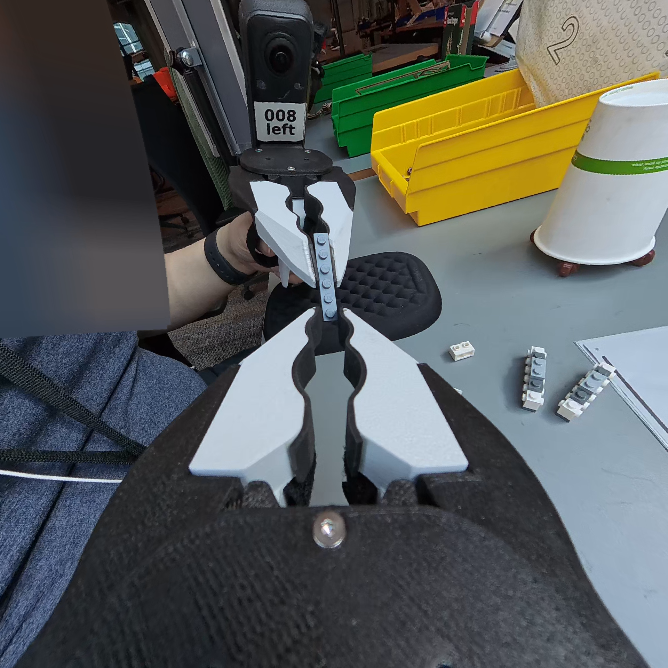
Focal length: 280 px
For the log: distance between the long grey plate at <326, 278> and the yellow bin at <470, 151>? Use m. Roughly 0.28 m.
Camera distance of the long grey plate at <326, 278>? Use m. Roughly 0.15 m.
Of the two, the yellow bin at <470, 151> and the small white brick at <462, 351>, which one is farther back? The yellow bin.
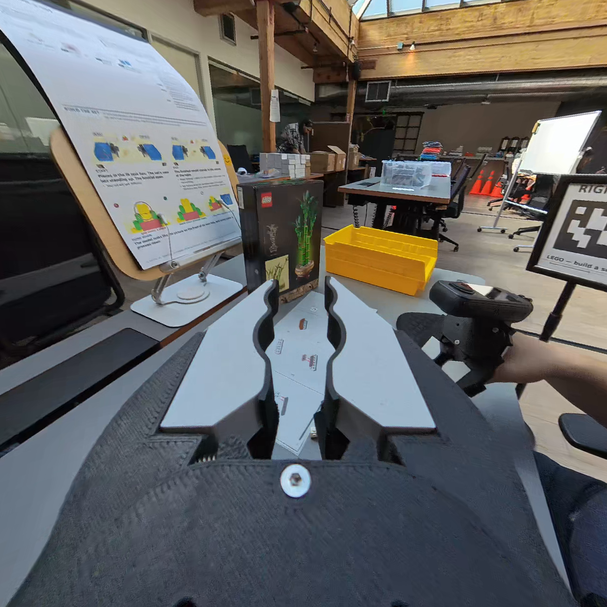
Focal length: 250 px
For the log: distance between the printed sheet at <131, 164> and the upright set box at <282, 236>? Use m. Roughly 0.28 m.
Camera distance of the booklet at <296, 354>? Use m. Roughly 0.46 m.
Of the two, the upright set box at <282, 236> and the printed sheet at <131, 164>, which one is farther back? The upright set box.
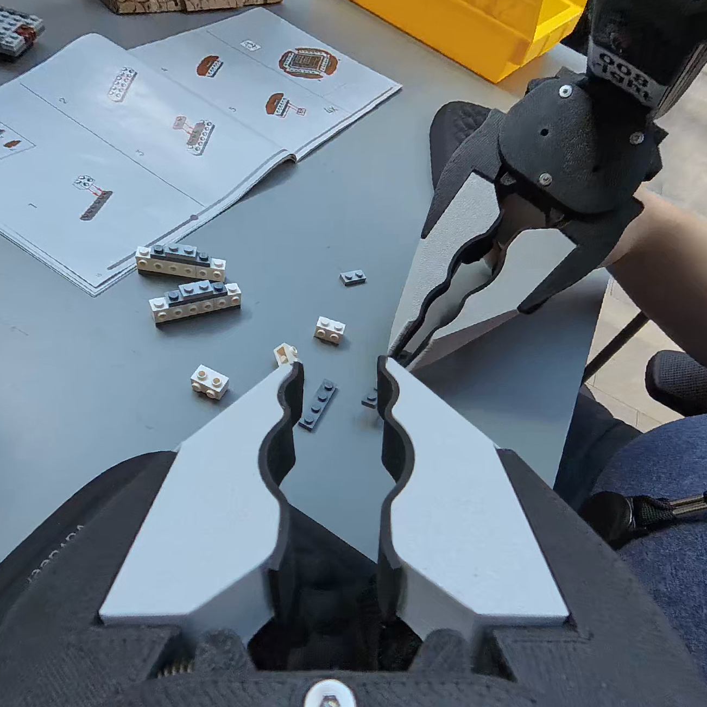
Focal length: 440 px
For the log: distance between the point at <75, 269> and the open instruction booklet at <132, 136>? Use m. Roughly 0.13 m.
Camera distance of the point at <294, 485>? Use m. Roughly 0.20 m.
Of the two, the point at <70, 240> and the open instruction booklet at <132, 136>, which one is farther back? The open instruction booklet at <132, 136>.
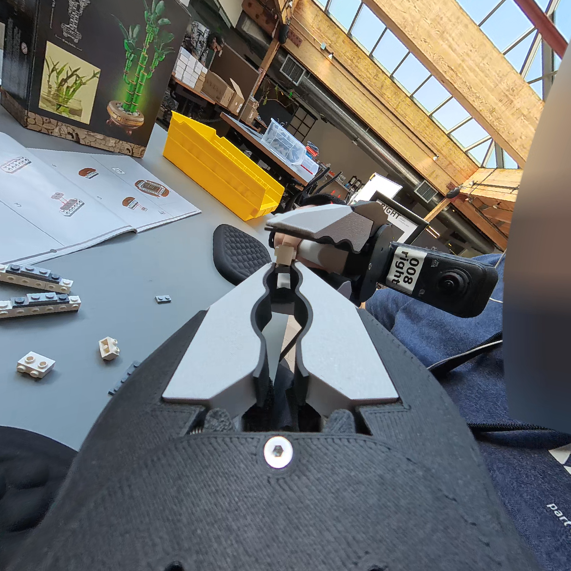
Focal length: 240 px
For the log: distance between the grey counter at <160, 262> and the yellow bin at <222, 168>? Use m. Roughly 0.36 m.
Camera distance of the grey counter at <160, 262>? Use m. Roughly 0.32 m.
Of the two, the instruction booklet at <92, 197> and the yellow bin at <222, 168>, which one is farther back? The yellow bin.
